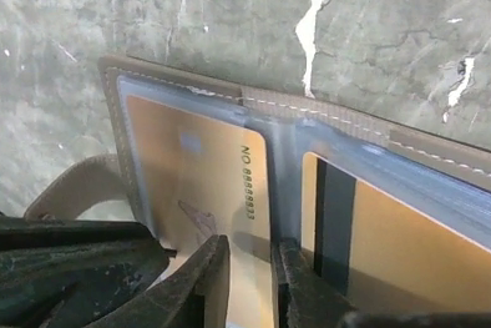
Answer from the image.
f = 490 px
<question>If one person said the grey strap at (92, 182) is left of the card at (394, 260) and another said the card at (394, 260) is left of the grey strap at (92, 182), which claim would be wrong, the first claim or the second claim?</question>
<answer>The second claim.</answer>
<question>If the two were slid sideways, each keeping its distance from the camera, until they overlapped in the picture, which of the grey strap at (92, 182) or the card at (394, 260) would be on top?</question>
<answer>The card.</answer>
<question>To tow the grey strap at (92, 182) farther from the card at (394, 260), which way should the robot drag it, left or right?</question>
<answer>Left.</answer>
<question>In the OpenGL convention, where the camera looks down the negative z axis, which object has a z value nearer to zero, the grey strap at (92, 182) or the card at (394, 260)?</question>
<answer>The card.</answer>
